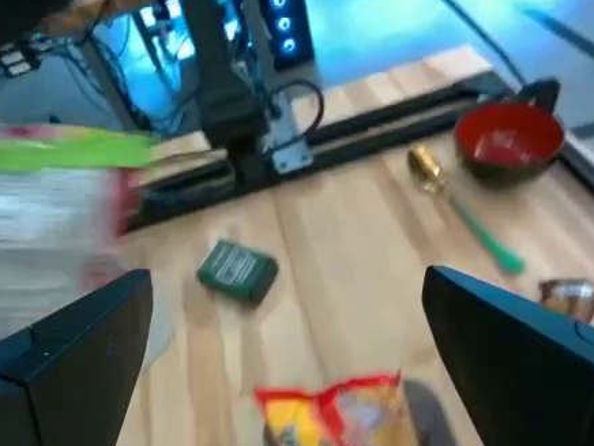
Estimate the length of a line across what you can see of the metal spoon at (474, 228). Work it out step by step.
Physical span ≈ 19.9 cm
Opposite edges: (408, 150), (514, 274)
Apparent span = sqrt((514 - 408)^2 + (274 - 150)^2) = 163 px
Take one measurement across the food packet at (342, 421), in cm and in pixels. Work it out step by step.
Physical span ≈ 10.0 cm
Opposite edges: (266, 425), (405, 419)
Apparent span = sqrt((405 - 266)^2 + (425 - 419)^2) = 139 px
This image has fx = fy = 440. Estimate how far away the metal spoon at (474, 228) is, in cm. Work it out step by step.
Distance from the camera = focal length * physical span / apparent span = 440 * 19.9 / 163 = 53.7 cm
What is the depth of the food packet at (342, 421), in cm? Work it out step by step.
Distance from the camera = focal length * physical span / apparent span = 440 * 10.0 / 139 = 31.7 cm
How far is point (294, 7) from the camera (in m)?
2.234
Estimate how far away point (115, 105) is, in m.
1.614
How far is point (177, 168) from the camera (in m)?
0.715
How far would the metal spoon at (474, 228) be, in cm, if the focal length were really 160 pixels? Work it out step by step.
Distance from the camera = focal length * physical span / apparent span = 160 * 19.9 / 163 = 19.5 cm
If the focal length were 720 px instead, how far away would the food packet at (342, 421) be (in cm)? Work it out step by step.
Distance from the camera = focal length * physical span / apparent span = 720 * 10.0 / 139 = 51.8 cm
